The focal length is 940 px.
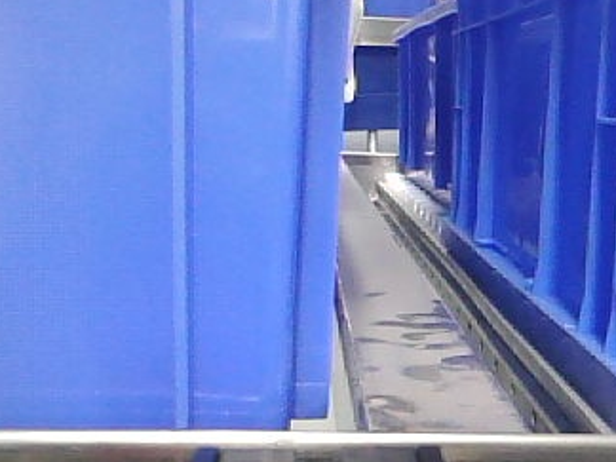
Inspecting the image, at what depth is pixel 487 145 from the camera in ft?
1.685

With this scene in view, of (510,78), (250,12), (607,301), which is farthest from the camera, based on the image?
(510,78)

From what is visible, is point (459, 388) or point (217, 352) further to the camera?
point (459, 388)

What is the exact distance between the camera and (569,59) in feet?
1.204

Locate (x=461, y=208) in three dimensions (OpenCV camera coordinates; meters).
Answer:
(0.091, -0.014, 0.560)

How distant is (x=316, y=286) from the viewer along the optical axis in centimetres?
24.9

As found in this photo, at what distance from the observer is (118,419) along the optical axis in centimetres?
24.2

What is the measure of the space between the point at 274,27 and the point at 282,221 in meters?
0.048

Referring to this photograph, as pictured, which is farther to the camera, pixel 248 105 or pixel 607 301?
pixel 607 301

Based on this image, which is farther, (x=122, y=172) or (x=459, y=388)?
(x=459, y=388)

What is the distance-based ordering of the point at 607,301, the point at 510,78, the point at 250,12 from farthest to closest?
the point at 510,78 > the point at 607,301 > the point at 250,12

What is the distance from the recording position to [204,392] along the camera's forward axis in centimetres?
24.2

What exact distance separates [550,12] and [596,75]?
0.248 ft

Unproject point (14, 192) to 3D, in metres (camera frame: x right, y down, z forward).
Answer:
(-0.071, -0.009, 0.228)

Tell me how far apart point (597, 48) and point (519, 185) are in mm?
140

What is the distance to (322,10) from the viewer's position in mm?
237

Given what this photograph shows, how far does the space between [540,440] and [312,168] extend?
0.088 meters

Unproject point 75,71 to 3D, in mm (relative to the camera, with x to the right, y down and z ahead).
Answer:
(-55, -38, 222)

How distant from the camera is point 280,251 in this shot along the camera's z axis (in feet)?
0.780

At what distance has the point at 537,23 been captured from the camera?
0.428 metres

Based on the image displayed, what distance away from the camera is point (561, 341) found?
352mm

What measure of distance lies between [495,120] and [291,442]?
33.3 cm

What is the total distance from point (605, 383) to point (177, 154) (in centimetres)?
17.0
